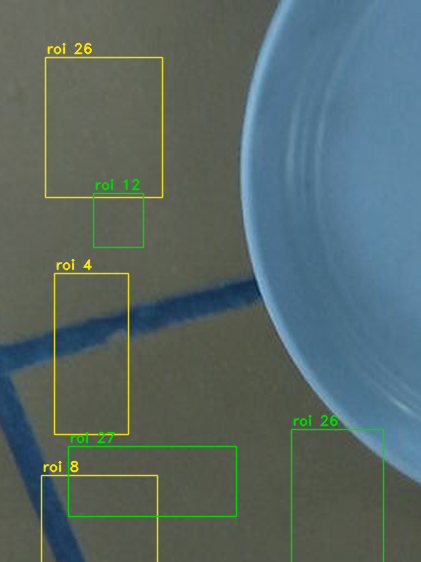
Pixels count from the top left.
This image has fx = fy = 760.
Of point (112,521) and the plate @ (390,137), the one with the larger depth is point (112,521).
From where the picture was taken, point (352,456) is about 24 centimetres away.
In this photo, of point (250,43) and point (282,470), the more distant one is point (282,470).
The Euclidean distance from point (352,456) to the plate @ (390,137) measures 10 centimetres.
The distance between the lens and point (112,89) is 23 centimetres.
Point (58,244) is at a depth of 24 centimetres.
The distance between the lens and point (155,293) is 24 centimetres.
